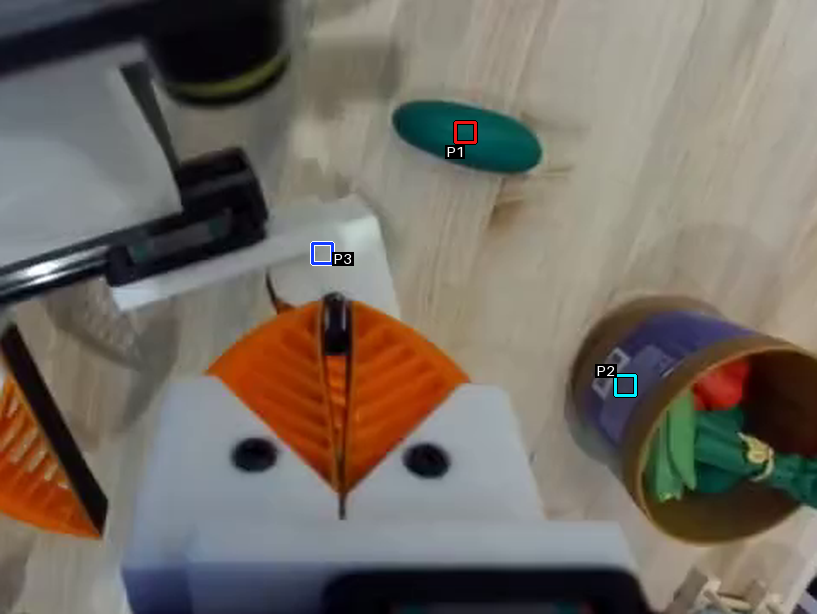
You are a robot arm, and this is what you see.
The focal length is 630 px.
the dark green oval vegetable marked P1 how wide approx. 3.4 cm
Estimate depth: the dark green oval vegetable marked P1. approx. 35.0 cm
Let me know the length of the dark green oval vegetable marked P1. approx. 9.0 cm
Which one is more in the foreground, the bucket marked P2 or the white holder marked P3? the white holder
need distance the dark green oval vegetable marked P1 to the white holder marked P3 approx. 18.5 cm
